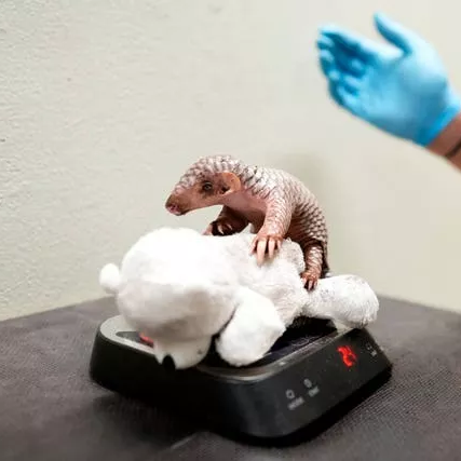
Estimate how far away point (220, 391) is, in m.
0.410
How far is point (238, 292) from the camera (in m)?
0.375
